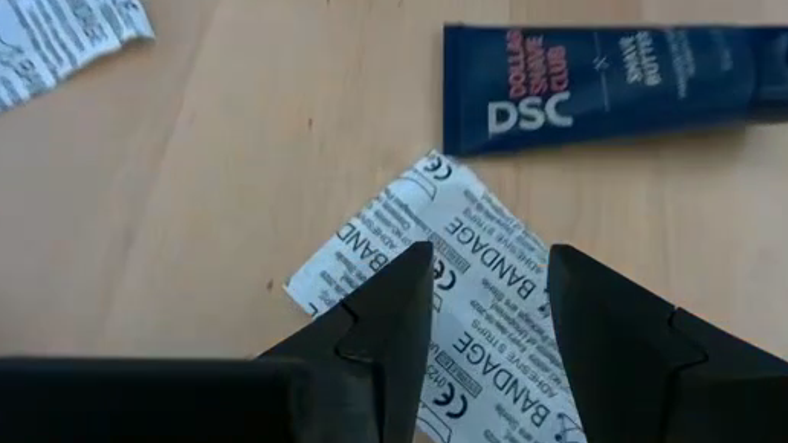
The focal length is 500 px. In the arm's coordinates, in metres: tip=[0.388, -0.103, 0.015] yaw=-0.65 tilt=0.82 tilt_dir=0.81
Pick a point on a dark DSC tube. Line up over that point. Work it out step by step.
Dark DSC tube: at (623, 87)
Going straight down, the gripper lands at: (475, 285)
Gap right in the picture: about 0.039 m
Gap up in the picture: about 0.051 m
Picture right, in the arm's axes = (cos(yaw), sin(yaw)) = (cos(-0.65), sin(-0.65)) = (0.796, -0.605)
Picture up, in the arm's axes = (-sin(yaw), cos(yaw)) = (0.605, 0.796)
Move = gap right * picture right + gap up * picture up = 0.039 * (0.796, -0.605) + 0.051 * (0.605, 0.796) = (0.062, 0.017) m
Goal = tip + move = (0.388, -0.103) + (0.062, 0.017) = (0.450, -0.086) m
Distance to move = sqrt(0.062^2 + 0.017^2) = 0.064 m
Lined up already (within 0.02 m)? 0.064 >= 0.02, so no
